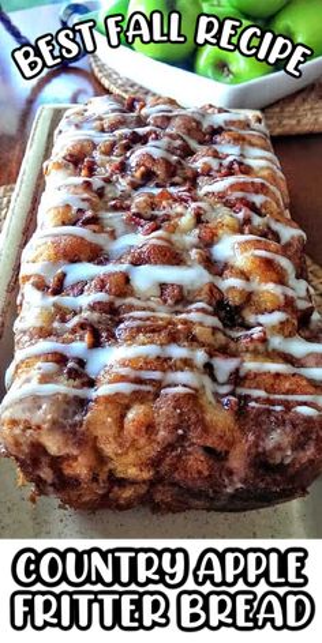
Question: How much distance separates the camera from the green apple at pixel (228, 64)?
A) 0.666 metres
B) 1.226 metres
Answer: B) 1.226 metres

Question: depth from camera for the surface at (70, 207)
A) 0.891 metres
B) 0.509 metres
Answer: A) 0.891 metres

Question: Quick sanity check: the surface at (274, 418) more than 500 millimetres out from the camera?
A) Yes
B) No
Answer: A) Yes

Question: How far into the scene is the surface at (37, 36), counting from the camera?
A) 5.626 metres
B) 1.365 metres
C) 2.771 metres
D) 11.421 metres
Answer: B) 1.365 metres

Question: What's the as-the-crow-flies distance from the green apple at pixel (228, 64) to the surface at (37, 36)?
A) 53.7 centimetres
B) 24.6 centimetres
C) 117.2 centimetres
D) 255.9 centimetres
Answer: B) 24.6 centimetres

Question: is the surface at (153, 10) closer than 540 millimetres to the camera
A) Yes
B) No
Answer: B) No

